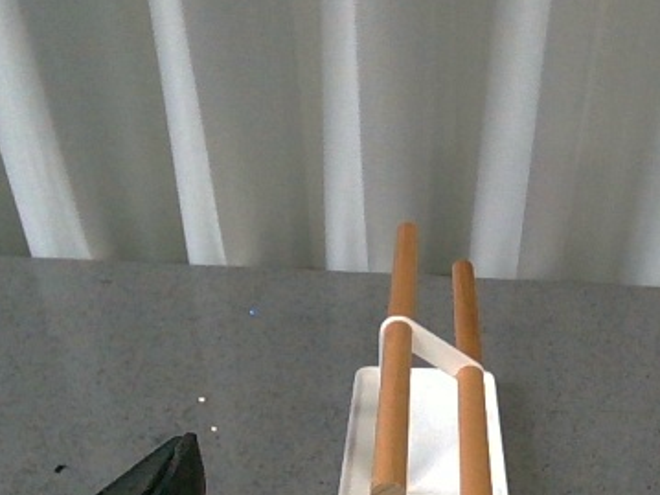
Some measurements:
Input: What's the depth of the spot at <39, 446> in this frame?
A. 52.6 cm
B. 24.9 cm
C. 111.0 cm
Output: A
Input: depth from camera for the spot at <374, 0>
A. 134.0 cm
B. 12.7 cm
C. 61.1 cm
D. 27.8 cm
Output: C
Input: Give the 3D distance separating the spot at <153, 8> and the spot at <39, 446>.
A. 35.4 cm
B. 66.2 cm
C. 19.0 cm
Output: A
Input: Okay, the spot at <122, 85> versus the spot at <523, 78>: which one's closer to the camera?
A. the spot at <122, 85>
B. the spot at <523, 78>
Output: B
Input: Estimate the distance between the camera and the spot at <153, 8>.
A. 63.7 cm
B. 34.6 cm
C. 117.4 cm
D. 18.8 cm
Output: A
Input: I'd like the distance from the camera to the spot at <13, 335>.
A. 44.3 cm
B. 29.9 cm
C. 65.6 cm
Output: C
